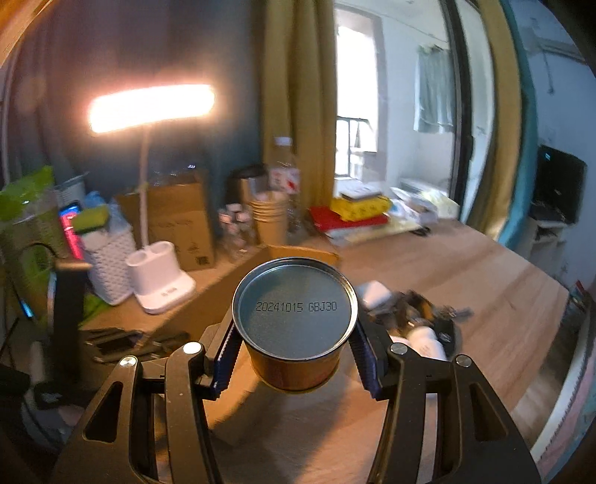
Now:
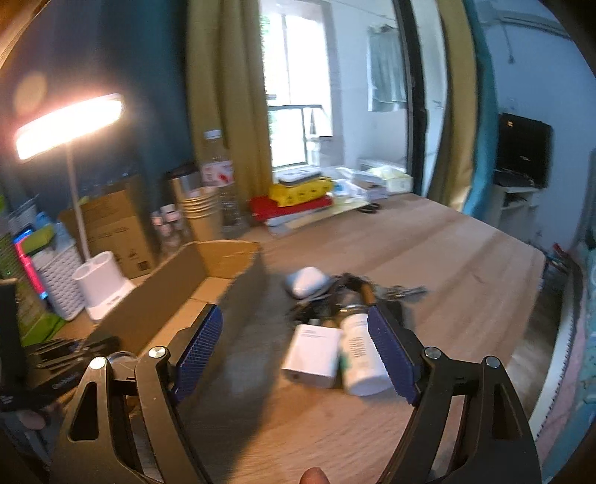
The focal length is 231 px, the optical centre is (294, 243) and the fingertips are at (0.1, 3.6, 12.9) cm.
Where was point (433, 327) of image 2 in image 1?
[477, 346]
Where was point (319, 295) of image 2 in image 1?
[385, 309]
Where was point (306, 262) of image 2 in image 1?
[367, 276]
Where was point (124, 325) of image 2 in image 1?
[197, 320]
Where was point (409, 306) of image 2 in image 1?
[459, 325]
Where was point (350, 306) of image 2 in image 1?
[417, 321]
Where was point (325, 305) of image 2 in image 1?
[391, 318]
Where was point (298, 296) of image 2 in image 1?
[367, 308]
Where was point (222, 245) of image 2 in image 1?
[298, 252]
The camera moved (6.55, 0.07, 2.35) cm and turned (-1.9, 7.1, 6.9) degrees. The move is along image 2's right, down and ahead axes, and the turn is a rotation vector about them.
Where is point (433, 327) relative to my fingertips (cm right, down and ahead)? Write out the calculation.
In image 1: (477, 346)
Lens distortion: too large to triangulate
Depth ≈ 22.3 cm
Right of the camera ≈ 16.5 cm
Down from the camera ≈ 10.0 cm
Offset = (right, down, depth) − fingertips = (16.5, 10.0, 22.3) − (0.1, 3.6, 12.9) = (16.4, 6.4, 9.4) cm
Would closing now pinch that exact spot? no
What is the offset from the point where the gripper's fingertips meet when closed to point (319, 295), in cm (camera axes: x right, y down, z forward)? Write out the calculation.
In image 1: (385, 309)
Lens distortion: too large to triangulate
Depth ≈ 27.3 cm
Right of the camera ≈ 3.0 cm
Down from the camera ≈ 6.4 cm
Offset = (right, down, depth) − fingertips = (3.0, 6.4, 27.3) − (0.1, 3.6, 12.9) = (2.9, 2.8, 14.4) cm
Would closing now pinch that exact spot? no
